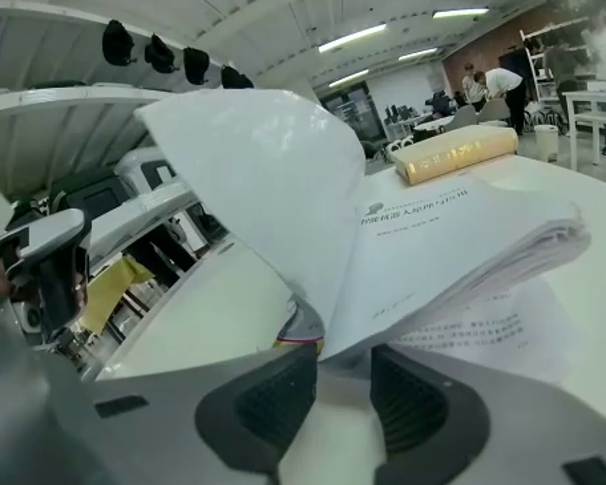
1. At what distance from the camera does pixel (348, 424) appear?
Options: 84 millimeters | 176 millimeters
84 millimeters
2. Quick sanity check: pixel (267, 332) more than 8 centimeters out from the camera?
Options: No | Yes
Yes
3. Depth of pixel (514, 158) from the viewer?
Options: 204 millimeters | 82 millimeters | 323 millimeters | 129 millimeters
204 millimeters
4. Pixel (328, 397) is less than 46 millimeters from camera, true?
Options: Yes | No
No
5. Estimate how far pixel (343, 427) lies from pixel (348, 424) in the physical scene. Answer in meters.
0.003 meters
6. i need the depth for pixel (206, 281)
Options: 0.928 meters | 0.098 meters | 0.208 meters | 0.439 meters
0.439 meters
